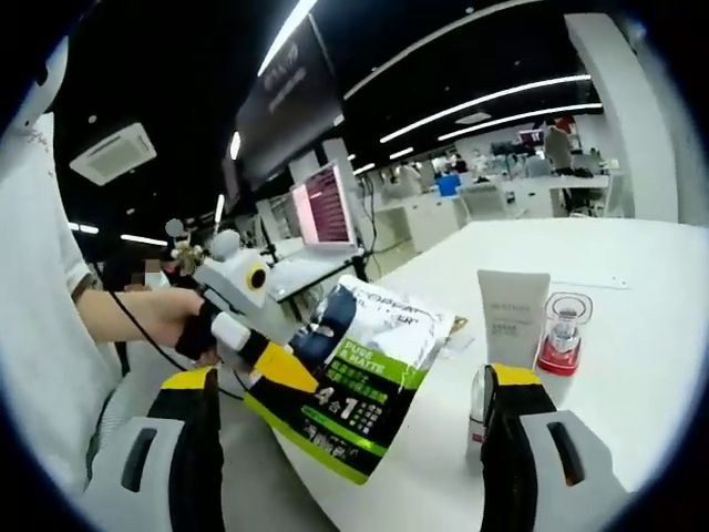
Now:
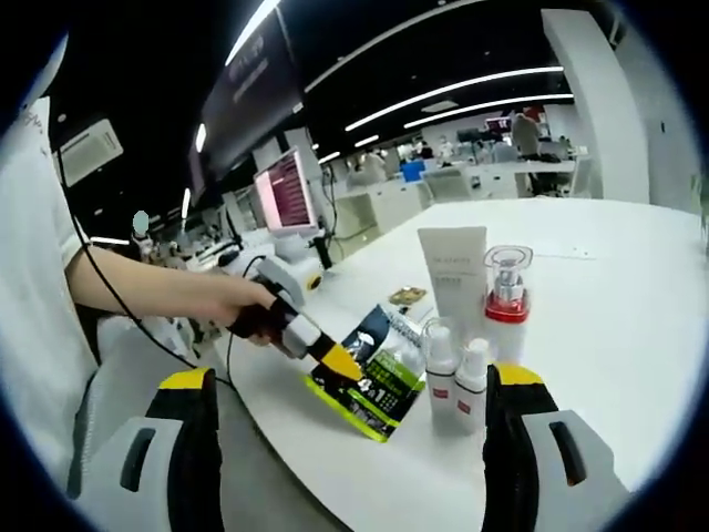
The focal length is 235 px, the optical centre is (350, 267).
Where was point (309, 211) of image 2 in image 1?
[348, 228]
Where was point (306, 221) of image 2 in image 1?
[345, 238]
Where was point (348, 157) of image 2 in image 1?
[382, 169]
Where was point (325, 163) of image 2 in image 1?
[360, 174]
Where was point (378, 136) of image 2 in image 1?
[412, 149]
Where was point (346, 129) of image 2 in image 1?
[381, 140]
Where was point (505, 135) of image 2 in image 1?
[538, 149]
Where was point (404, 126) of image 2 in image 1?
[439, 139]
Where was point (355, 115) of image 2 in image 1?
[389, 127]
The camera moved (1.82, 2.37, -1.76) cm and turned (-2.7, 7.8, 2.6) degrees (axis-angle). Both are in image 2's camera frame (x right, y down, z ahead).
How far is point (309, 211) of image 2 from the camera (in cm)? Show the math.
Same point in image 1: (348, 228)
Lens distortion: small
With the camera's turn undone = (348, 228) rotated by (2.7, -7.8, -2.6) degrees = (314, 217)
Disparity in y = 217 - 211 = 6 px, too small to triangulate
Depth ≈ 61.7 cm
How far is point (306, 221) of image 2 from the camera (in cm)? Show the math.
Same point in image 1: (345, 238)
Lens distortion: small
With the camera's turn undone = (345, 238) rotated by (2.7, -7.8, -2.6) degrees = (311, 227)
Disparity in y = 227 - 221 = 6 px, too small to triangulate
Depth ≈ 64.5 cm
